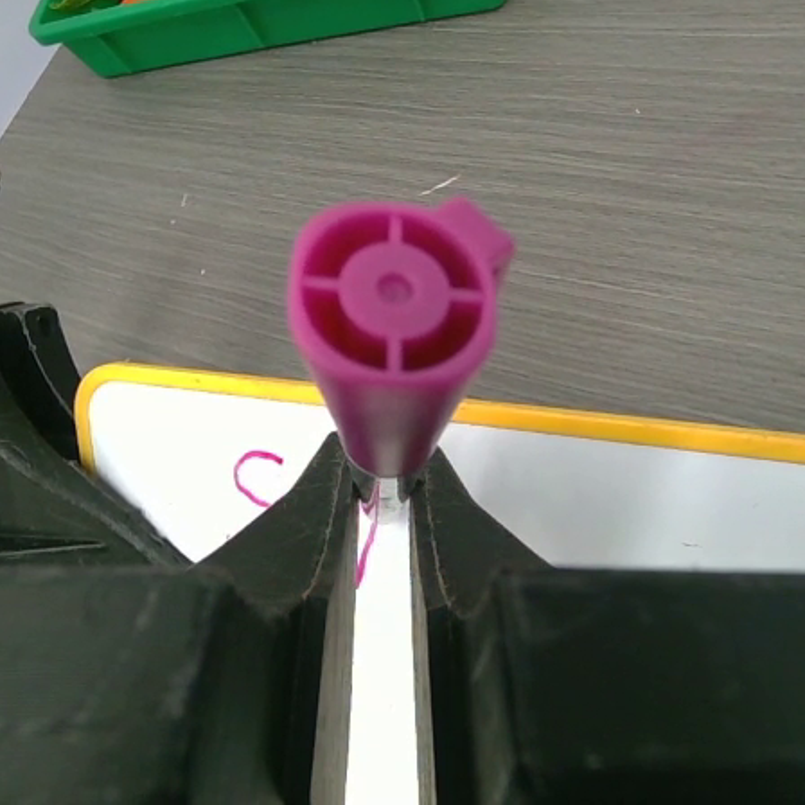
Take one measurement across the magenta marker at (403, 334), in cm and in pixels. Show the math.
True size ≈ 1.7 cm
Endpoints: (290, 310), (489, 353)
Apparent size = √((489 − 290)² + (353 − 310)²) = 204 px
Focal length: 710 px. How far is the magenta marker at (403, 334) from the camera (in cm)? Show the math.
Depth = focal length × true size ÷ apparent size = 710 × 1.7 ÷ 204 = 5.9 cm
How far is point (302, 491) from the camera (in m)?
0.109
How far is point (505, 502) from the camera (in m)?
0.185
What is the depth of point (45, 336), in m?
0.260
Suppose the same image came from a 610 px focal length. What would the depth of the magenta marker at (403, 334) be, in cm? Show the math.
Depth = focal length × true size ÷ apparent size = 610 × 1.7 ÷ 204 = 5.1 cm
